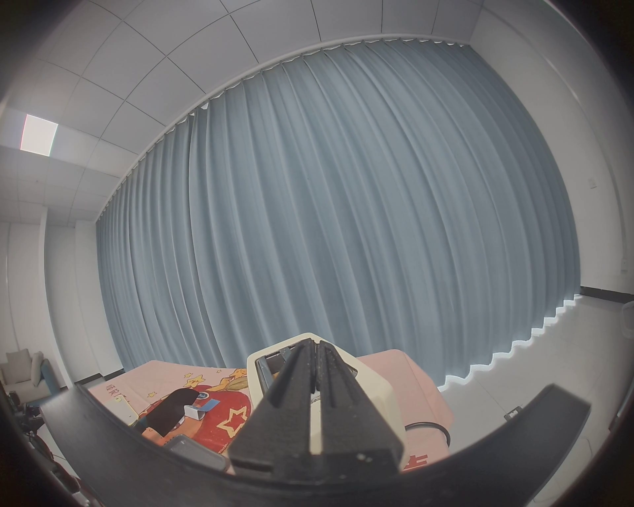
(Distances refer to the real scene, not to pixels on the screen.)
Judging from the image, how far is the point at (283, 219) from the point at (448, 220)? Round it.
approx 93 cm
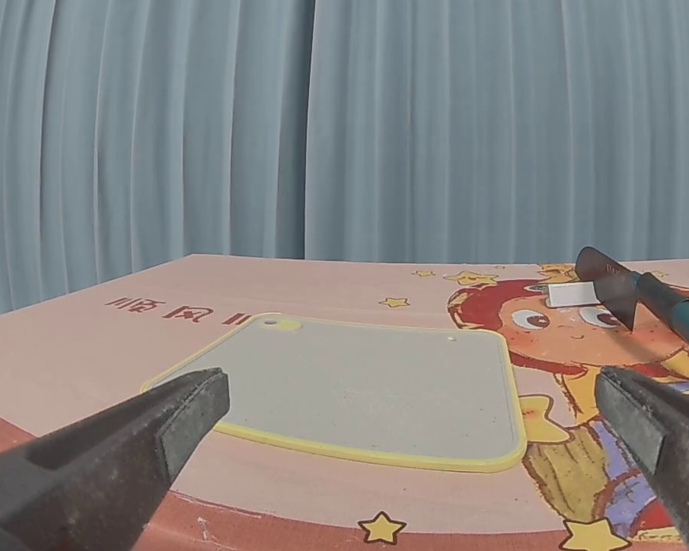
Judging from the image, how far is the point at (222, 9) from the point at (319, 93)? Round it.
approx 49 cm
